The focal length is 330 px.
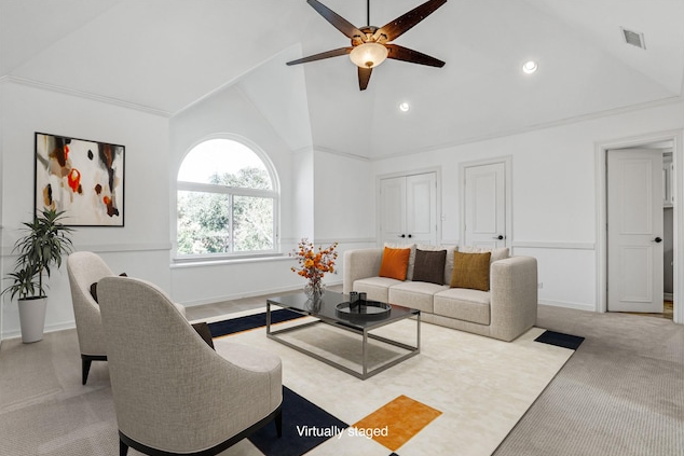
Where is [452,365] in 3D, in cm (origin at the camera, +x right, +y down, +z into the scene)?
(87, 109, 263)

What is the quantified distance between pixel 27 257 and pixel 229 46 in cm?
316

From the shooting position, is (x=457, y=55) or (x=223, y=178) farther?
(x=223, y=178)

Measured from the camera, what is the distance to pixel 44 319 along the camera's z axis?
340 cm

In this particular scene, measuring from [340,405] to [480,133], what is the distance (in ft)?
15.9

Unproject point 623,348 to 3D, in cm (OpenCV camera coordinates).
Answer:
(256, 110, 303)

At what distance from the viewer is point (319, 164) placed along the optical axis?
6250 millimetres

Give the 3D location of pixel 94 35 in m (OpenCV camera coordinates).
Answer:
(-2.47, -1.92, 3.31)

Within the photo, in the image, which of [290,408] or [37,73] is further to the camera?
[37,73]

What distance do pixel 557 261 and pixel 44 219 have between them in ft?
20.4

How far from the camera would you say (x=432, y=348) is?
299 centimetres

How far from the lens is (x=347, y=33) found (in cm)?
288

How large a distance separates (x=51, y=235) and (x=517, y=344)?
465 centimetres

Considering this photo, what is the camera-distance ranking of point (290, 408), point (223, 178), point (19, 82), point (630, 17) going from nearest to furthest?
point (290, 408)
point (630, 17)
point (19, 82)
point (223, 178)

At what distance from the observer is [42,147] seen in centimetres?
350

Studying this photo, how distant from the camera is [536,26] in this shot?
399cm

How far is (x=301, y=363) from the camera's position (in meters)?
2.70

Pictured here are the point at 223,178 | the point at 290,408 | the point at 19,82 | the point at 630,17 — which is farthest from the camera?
the point at 223,178

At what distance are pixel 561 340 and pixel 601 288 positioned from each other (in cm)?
171

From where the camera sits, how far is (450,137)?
19.0 ft

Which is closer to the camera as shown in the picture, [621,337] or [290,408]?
[290,408]

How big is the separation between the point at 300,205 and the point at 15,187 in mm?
3936

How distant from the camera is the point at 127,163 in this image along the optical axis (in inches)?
160
